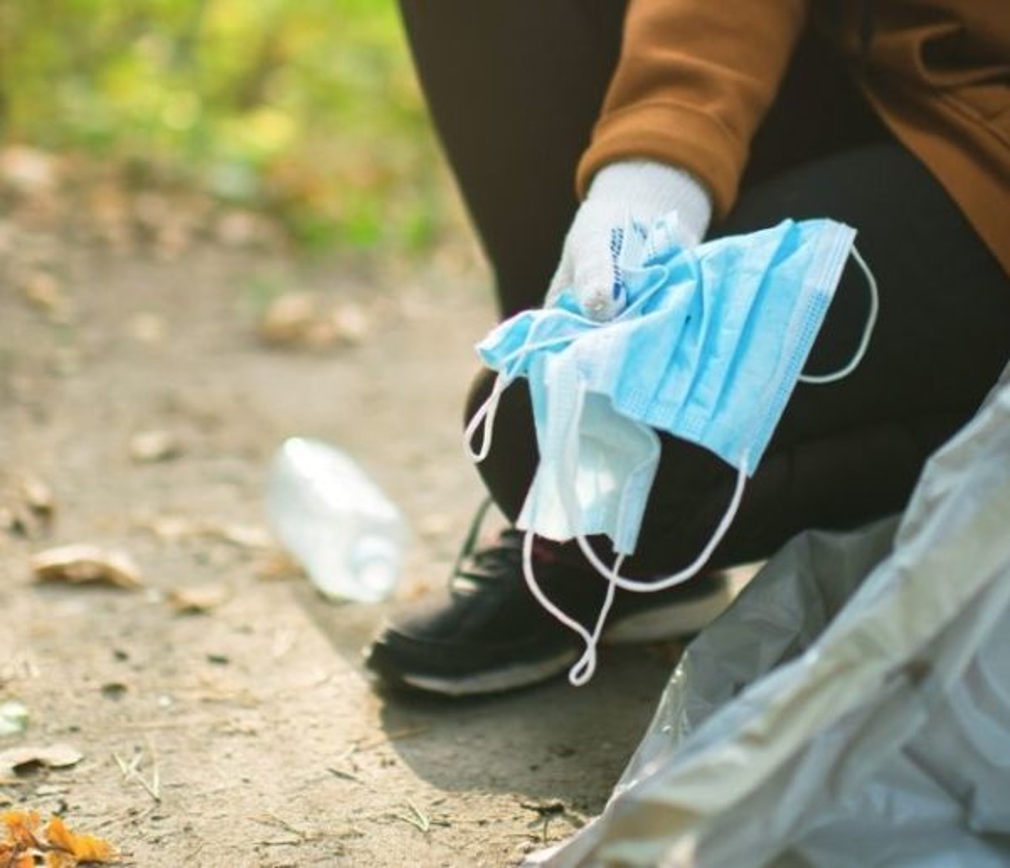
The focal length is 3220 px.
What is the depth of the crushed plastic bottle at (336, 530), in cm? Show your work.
Edge pixels: (273, 456), (395, 588)
Actual size ≈ 25.1 cm
Size in the image = √((395 − 273)² + (588 − 456)²) = 180 px
Distance from the camera = focal length × actual size ÷ size in the image = 3220 × 25.1 ÷ 180 = 449.0 cm
